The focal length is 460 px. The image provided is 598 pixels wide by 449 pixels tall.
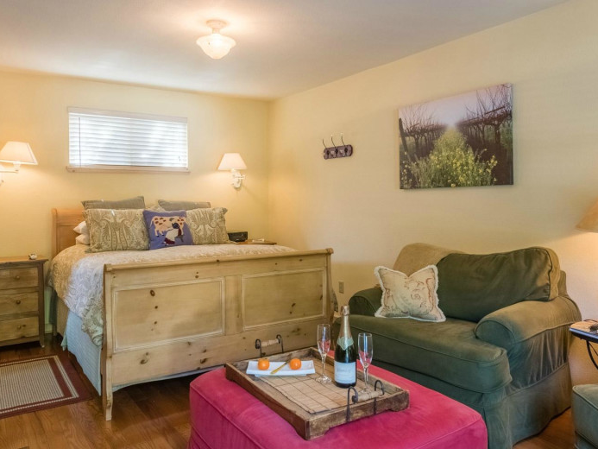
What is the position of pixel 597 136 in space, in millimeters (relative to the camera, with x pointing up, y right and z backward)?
(496, 1687, -2685)

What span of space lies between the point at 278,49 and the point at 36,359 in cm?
300

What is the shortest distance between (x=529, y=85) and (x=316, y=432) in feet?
8.43

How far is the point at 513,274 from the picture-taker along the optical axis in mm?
2687

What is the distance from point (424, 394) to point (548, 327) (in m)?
0.99

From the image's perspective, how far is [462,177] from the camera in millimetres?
3360

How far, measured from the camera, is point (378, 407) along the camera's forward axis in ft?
5.31

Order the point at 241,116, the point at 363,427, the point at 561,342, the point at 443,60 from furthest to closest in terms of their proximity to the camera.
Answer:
the point at 241,116
the point at 443,60
the point at 561,342
the point at 363,427

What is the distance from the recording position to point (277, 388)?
5.84 ft

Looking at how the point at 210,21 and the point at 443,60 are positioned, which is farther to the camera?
the point at 443,60

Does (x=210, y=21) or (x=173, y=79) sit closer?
(x=210, y=21)

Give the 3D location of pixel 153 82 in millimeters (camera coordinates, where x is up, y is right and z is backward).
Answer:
(1370, -1409, -4424)

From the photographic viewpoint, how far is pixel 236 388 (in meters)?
1.86

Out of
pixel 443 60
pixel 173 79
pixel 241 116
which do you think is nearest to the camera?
pixel 443 60

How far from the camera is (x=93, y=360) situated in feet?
8.94

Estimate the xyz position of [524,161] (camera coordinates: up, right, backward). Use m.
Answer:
(0.41, 1.44, -3.02)

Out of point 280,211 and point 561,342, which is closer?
point 561,342

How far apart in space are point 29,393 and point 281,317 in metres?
1.65

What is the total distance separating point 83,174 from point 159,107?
1029mm

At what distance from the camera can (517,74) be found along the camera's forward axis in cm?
304

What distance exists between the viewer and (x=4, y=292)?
11.8 feet

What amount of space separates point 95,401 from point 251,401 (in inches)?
59.6

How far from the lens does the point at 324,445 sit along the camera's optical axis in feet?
4.76
